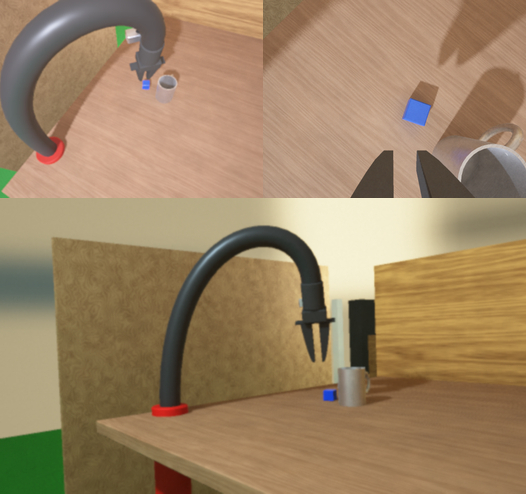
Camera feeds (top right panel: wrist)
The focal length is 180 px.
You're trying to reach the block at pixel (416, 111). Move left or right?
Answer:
right
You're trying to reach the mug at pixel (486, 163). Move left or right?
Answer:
right
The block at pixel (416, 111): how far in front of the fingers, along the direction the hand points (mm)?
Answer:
94 mm
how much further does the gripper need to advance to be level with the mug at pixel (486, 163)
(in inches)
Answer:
3.2 in
